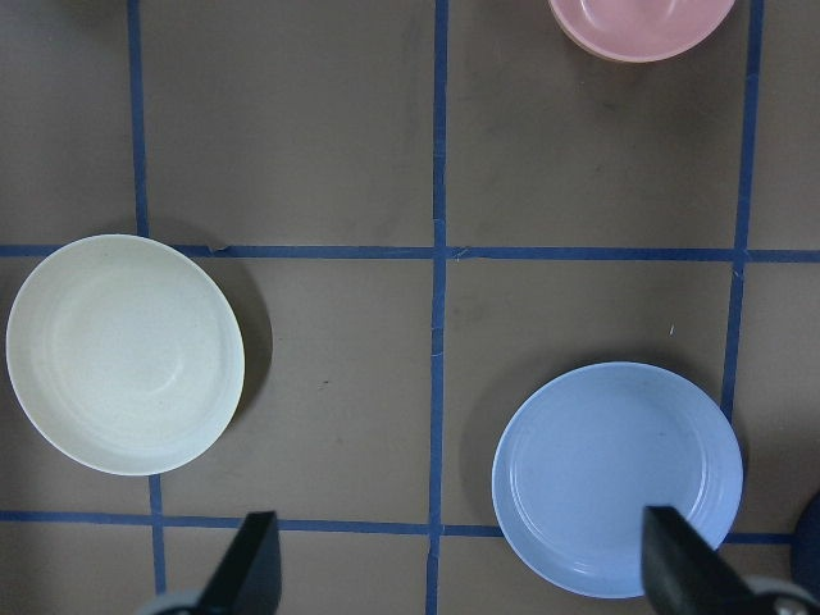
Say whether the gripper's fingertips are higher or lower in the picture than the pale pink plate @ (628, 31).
lower
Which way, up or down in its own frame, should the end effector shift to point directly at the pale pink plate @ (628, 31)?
up
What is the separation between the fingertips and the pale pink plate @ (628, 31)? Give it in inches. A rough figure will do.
approx. 17 inches
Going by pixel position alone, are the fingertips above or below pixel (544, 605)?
above
